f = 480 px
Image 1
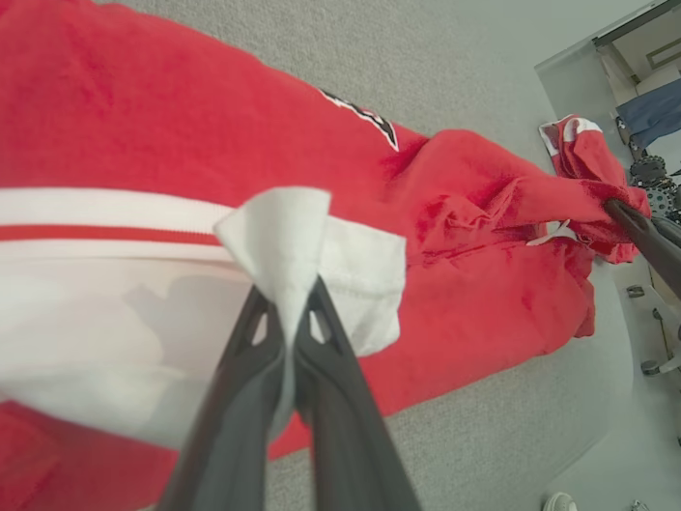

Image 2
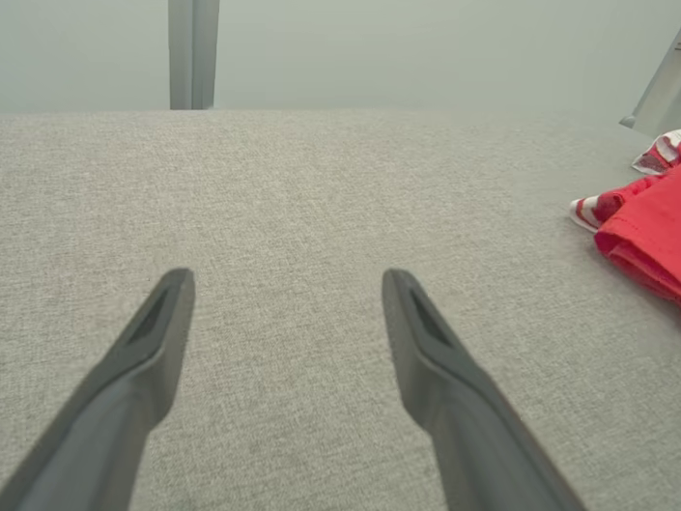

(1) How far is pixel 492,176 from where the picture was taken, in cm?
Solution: About 37.9 cm
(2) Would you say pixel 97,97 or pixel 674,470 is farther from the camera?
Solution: Pixel 97,97
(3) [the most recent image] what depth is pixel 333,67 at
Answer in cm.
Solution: About 76.9 cm
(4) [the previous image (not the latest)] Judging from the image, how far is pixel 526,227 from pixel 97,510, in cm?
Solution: About 30.5 cm
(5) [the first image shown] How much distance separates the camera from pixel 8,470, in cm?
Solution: About 8.5 cm
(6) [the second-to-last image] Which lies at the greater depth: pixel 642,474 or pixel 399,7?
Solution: Pixel 642,474
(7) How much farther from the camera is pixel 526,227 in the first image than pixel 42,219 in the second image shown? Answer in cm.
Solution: 10.9 cm
